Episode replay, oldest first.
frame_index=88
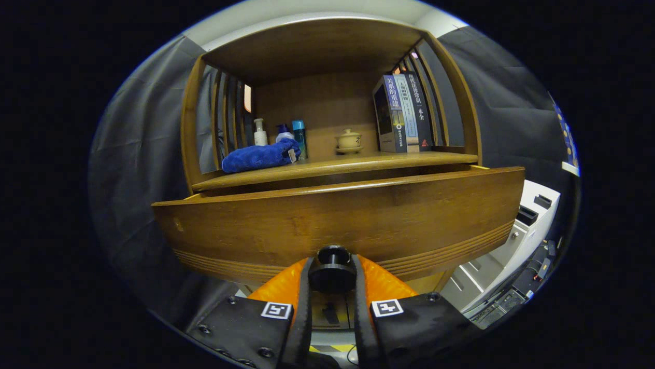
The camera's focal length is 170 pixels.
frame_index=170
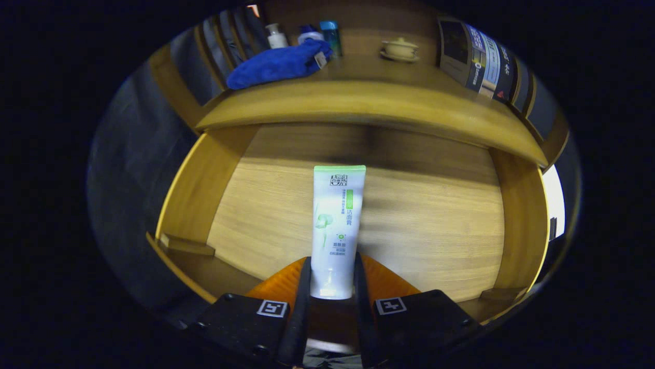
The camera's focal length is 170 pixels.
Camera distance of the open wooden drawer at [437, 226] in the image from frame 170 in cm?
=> 18.0 cm
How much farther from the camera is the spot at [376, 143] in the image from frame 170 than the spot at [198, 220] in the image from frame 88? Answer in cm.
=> 9.6 cm
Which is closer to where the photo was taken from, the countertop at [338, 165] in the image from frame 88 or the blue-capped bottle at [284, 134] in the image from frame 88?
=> the countertop
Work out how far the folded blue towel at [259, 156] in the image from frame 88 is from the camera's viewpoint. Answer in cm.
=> 37.3 cm
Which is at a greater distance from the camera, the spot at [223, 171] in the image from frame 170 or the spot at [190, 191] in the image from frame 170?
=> the spot at [223, 171] in the image from frame 170
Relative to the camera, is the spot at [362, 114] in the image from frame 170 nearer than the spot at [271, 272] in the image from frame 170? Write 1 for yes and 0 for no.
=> 1
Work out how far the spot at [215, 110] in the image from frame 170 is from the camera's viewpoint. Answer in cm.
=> 23.2 cm
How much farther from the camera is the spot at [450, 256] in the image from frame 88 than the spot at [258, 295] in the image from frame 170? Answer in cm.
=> 6.5 cm
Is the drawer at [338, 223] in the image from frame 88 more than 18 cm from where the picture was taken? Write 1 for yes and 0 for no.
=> 0
